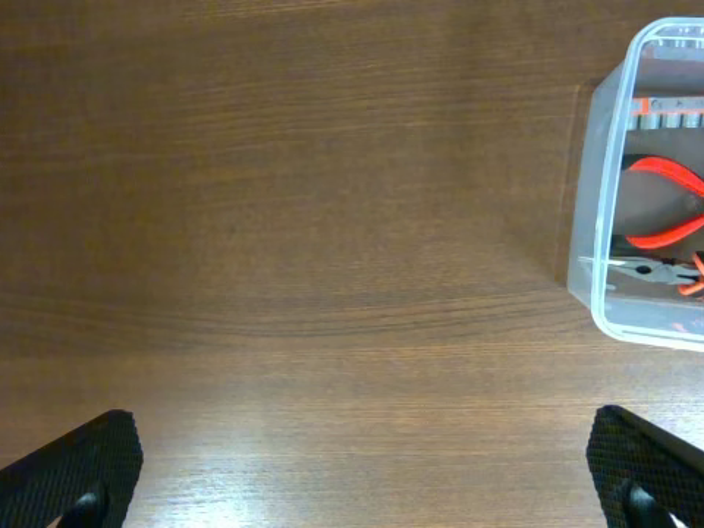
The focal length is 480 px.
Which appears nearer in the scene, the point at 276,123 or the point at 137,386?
the point at 276,123

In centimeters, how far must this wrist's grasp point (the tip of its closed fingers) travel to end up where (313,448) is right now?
34.9

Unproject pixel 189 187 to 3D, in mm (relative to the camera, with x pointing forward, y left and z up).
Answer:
(414, 139, 66)

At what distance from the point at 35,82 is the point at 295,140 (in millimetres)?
242

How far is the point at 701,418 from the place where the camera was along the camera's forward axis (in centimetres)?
36.6

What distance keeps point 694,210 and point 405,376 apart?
260mm

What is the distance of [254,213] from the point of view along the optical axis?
40.7 cm

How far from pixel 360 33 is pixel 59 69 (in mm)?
266

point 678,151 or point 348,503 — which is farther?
point 348,503

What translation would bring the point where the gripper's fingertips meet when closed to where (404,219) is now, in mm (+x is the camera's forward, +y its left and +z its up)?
(293, -40, 70)

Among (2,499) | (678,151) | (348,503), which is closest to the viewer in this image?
(2,499)

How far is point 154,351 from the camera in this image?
17.05 inches

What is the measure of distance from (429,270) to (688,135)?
0.221 m

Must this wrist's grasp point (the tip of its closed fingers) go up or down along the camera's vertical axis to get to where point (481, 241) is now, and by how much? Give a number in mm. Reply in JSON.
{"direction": "up", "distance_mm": 52}

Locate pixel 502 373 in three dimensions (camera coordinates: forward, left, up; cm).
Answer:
(38.7, -12.4, -9.0)

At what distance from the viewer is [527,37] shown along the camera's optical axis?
0.360m

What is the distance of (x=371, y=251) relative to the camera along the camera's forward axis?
39.4 cm

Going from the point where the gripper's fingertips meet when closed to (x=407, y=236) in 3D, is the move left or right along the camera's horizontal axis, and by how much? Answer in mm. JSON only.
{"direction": "right", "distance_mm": 43}

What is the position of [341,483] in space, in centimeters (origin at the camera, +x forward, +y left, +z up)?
(41.7, 0.9, -19.3)

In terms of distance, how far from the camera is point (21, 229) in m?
0.443

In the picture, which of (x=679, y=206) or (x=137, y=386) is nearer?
(x=679, y=206)

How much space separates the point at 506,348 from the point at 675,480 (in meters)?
0.328

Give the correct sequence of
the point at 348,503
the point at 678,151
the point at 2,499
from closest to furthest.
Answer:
the point at 2,499, the point at 678,151, the point at 348,503

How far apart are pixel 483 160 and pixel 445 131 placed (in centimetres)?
3.8

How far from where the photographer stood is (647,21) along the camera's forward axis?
34.6 cm

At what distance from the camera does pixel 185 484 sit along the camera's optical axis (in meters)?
0.441

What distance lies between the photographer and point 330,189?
0.395 metres
